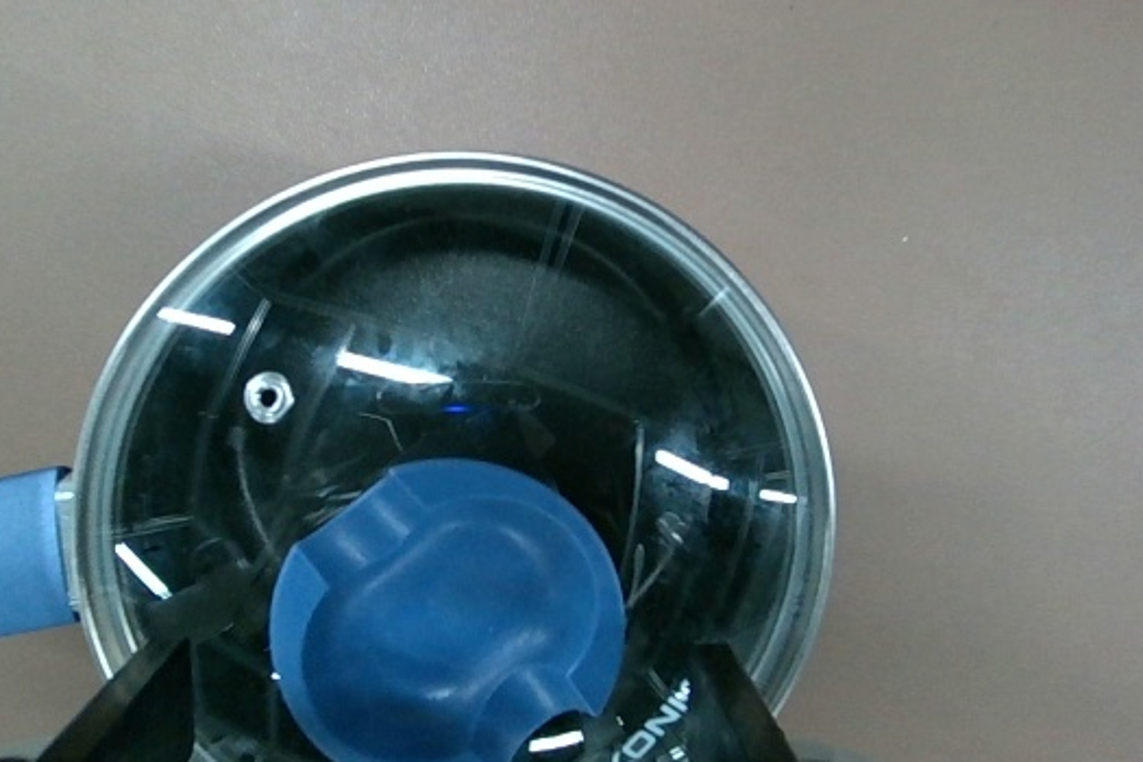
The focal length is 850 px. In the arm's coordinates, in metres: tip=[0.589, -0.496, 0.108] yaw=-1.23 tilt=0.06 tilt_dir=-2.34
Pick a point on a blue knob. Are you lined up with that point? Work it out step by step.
Blue knob: pixel (445, 628)
Where the gripper would land: (443, 659)
Gap right in the image ≈ 0.001 m
Gap up in the image ≈ 0.015 m
Image right, in the arm's axes = (cos(yaw), sin(yaw)) = (cos(-1.23), sin(-1.23)) = (0.334, -0.942)
Image up, in the arm's axes = (-sin(yaw), cos(yaw)) = (0.942, 0.334)
Move = gap right × image right + gap up × image up = 0.001 × (0.334, -0.942) + 0.015 × (0.942, 0.334) = (0.014, 0.004) m
Goal = tip + move = (0.589, -0.496) + (0.014, 0.004) = (0.603, -0.492) m
Distance to move = √(0.014² + 0.004²) = 0.015 m
Lined up (within 0.02 m)? 0.015 < 0.02, so yes
